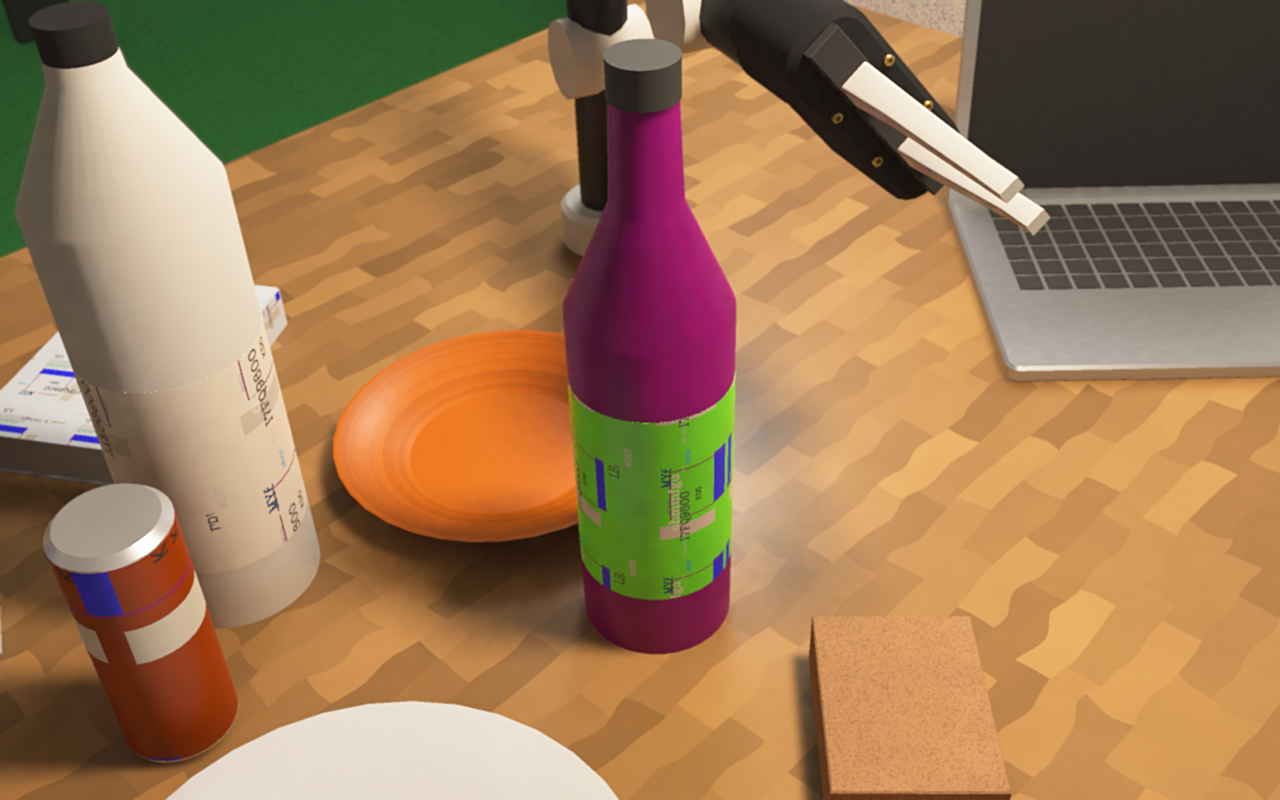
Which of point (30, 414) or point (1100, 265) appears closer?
point (30, 414)

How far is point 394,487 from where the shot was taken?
74.5cm

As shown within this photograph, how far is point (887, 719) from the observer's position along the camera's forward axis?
58.3 cm

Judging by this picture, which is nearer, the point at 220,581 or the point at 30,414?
the point at 220,581

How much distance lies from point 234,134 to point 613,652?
2.370m

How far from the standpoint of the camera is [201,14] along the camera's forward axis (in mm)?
3293

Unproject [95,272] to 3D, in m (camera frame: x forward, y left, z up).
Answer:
(0.542, 0.226, 0.053)

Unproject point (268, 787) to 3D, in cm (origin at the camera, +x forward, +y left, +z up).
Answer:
(58.7, 16.7, -17.4)

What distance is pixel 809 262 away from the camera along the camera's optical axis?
938 mm

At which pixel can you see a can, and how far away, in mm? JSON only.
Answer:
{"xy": [143, 619], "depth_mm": 552}

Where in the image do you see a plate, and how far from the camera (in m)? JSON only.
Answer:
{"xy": [465, 439], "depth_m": 0.786}

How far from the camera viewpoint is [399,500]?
0.732 metres

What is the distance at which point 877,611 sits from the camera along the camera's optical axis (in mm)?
675

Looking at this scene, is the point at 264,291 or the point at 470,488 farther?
the point at 264,291

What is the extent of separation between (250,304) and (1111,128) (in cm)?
64.3

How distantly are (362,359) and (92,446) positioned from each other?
179 millimetres

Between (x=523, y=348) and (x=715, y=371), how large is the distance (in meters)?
0.295

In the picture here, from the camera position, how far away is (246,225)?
100.0 cm

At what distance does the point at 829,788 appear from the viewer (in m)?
0.560
